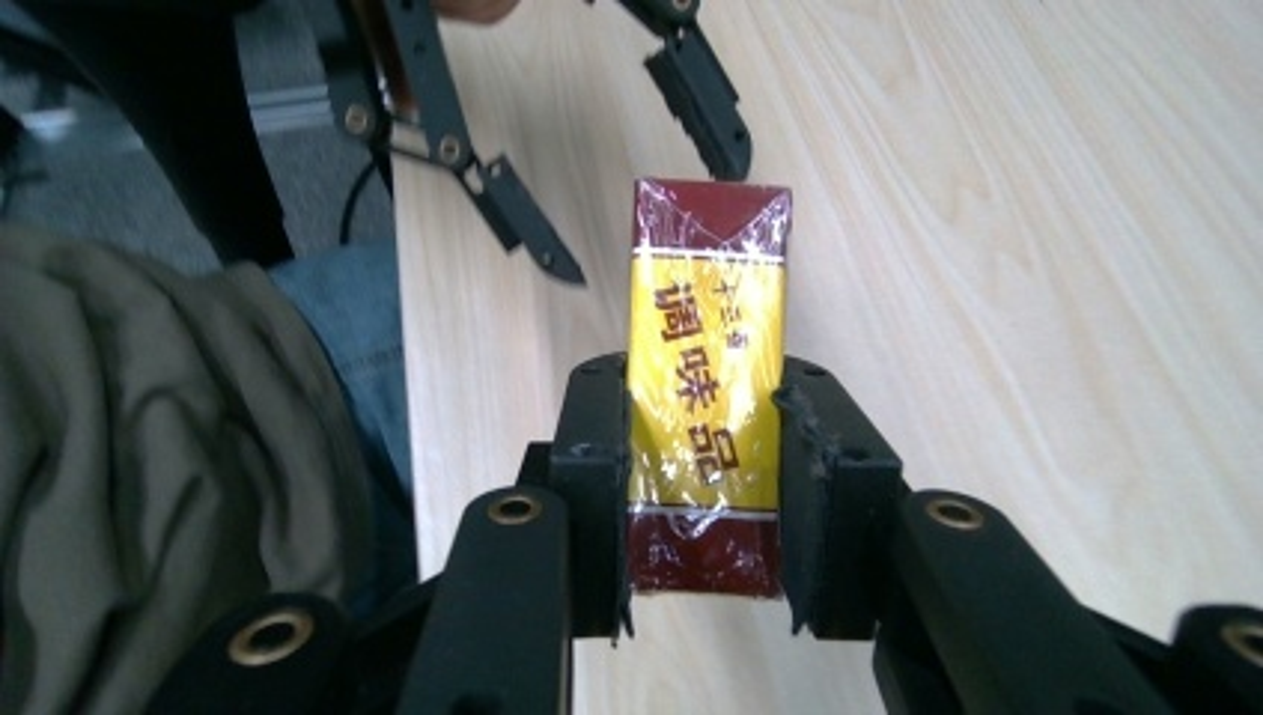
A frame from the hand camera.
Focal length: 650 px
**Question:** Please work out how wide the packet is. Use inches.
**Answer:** ~0.8 inches

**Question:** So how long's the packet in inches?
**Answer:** ~2.3 inches

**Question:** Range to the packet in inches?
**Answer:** ~3.8 inches

